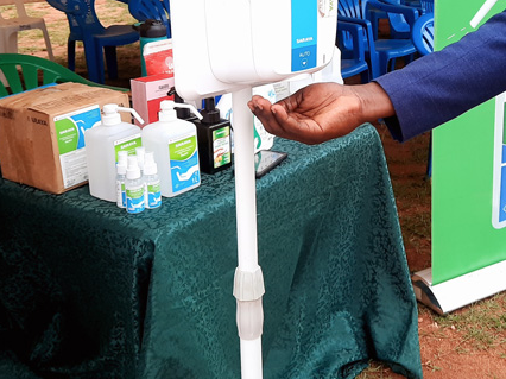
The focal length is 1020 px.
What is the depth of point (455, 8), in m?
3.475
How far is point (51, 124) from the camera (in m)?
2.511
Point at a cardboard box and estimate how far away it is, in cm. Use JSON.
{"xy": [49, 133], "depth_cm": 252.9}
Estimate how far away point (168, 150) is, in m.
2.554
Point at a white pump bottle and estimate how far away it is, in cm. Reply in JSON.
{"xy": [109, 149], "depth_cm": 253.5}
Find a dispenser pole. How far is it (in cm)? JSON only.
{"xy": [250, 280], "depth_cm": 198.4}
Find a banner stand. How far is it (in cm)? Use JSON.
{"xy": [498, 275], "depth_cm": 398.0}
